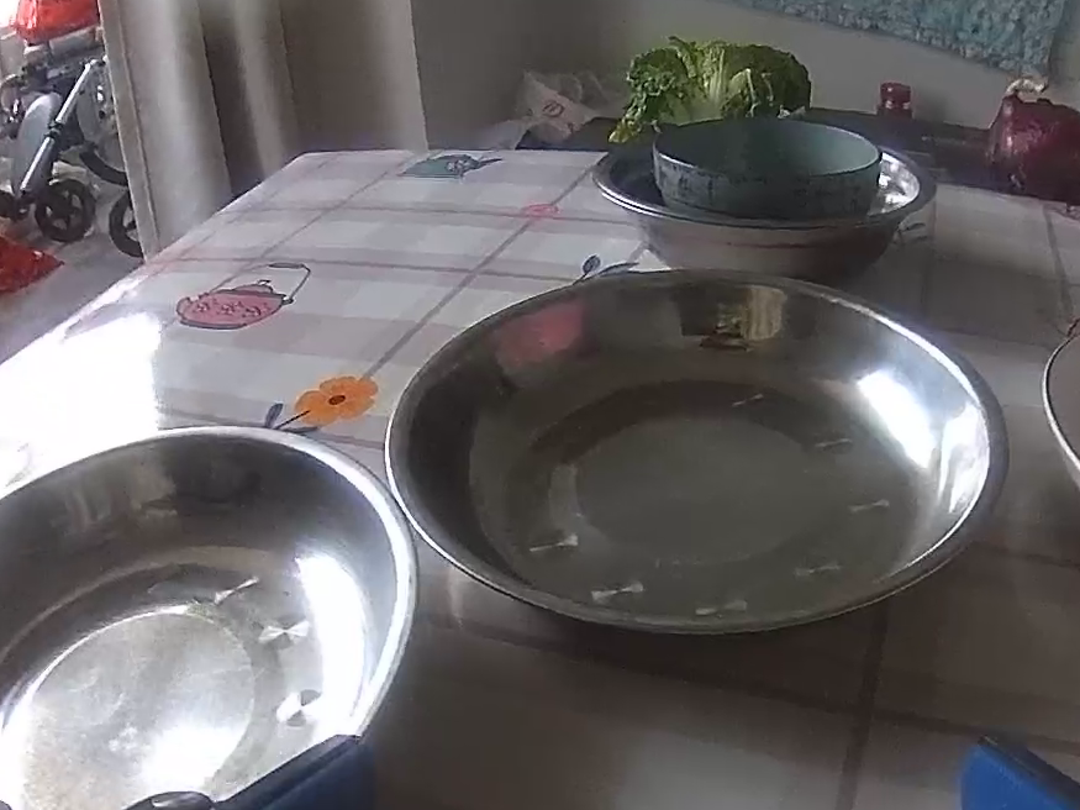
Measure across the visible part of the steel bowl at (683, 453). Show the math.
True size ≈ 18.9 cm
Edge pixels: (386, 453), (1005, 453)
Size in the image = 1005 - 386 = 619 px
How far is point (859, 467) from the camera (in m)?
0.317
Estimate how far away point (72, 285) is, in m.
1.675
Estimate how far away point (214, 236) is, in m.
0.527
